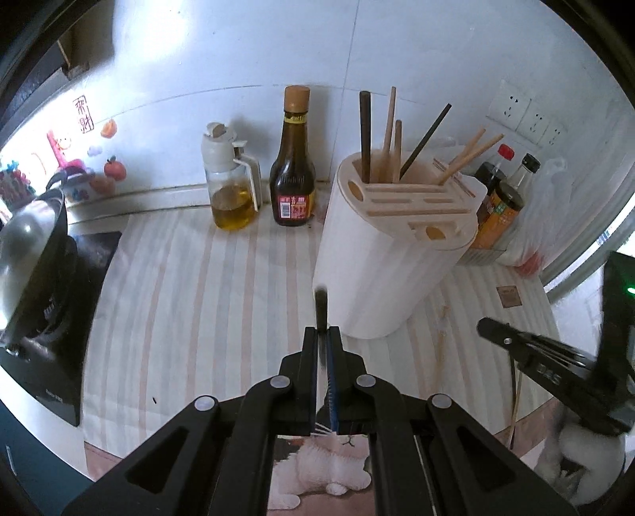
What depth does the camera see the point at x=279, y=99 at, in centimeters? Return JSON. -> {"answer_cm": 29.1}
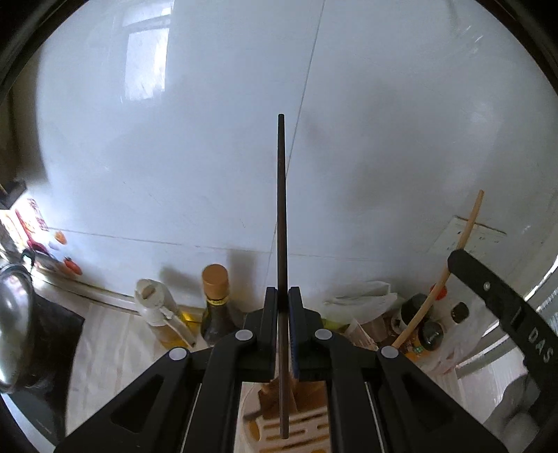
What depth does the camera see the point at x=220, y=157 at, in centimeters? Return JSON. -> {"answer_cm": 19.2}
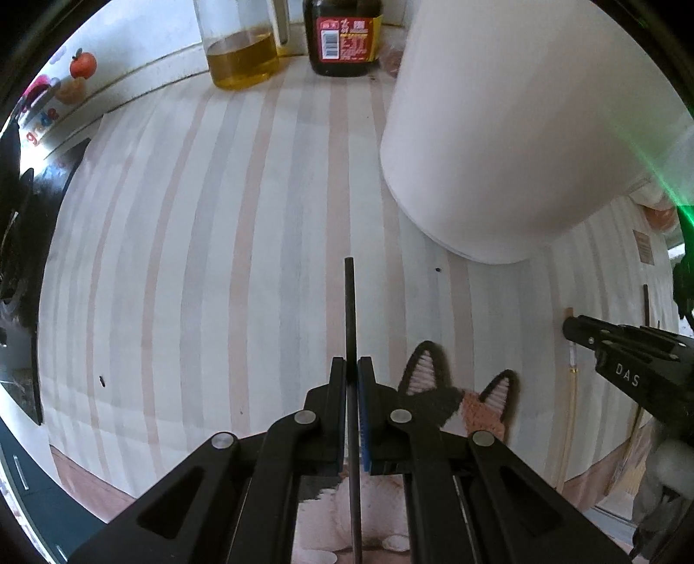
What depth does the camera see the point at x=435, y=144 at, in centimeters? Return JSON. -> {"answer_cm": 10.6}
